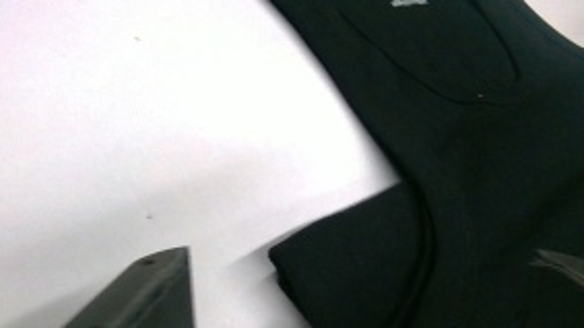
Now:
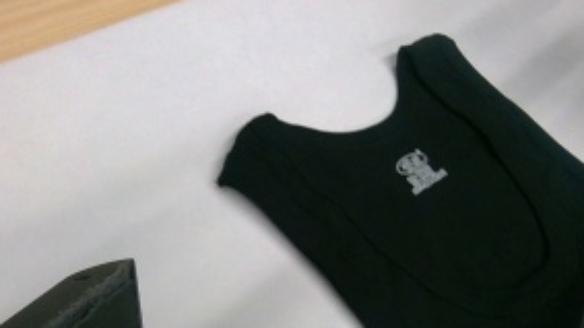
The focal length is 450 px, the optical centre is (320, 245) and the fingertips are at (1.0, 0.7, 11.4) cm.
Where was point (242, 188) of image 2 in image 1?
out of view
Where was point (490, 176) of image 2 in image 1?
[470, 18]
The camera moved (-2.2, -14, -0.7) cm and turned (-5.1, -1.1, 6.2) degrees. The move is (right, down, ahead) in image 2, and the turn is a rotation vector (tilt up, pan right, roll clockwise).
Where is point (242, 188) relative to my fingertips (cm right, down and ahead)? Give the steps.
Same point in image 1: out of view, so can't triangulate
Depth by eye: about 22.6 cm
Right of the camera = (x - centre x) * depth / focal length = (242 - 320) * 22.6 / 450 = -3.9 cm
Down from the camera = (y - centre y) * depth / focal length = (188 - 245) * 22.6 / 450 = -2.9 cm
From the fingertips = (right, down, depth) - fingertips = (-3.9, -2.9, 22.6) - (1.0, 0.7, 11.4) = (-4.9, -3.6, 11.2) cm
If I closed now, would that point be between the fingertips? no
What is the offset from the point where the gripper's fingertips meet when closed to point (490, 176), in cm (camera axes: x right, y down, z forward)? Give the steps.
Same point in image 1: (470, 18)
Lens distortion: small
With the camera's turn undone = (470, 18) rotated by (5.1, 1.1, -6.2) degrees = (459, -53)
Parallax in y = -53 - 176 = -229 px
Pixels from centre = -53 - 245 = -298 px
Depth = (focal length * move down - pixels from centre * move ahead) / parallax = (450 * (-14) - (-298) * (-0.7)) / (-229) = (-6300 - 208.6) / (-229) = -6508.6 / (-229) = 28.4 cm
Right of the camera = (x - centre x) * depth / focal length = (490 - 320) * 28.4 / 450 = 10.7 cm
Down from the camera = (y - centre y) * depth / focal length = (176 - 245) * 28.4 / 450 = -4.4 cm
From the fingertips = (right, down, depth) - fingertips = (10.7, -4.4, 28.4) - (1.0, 0.7, 11.4) = (9.7, -5.1, 17.0) cm
If I closed now, would that point be between the fingertips? no
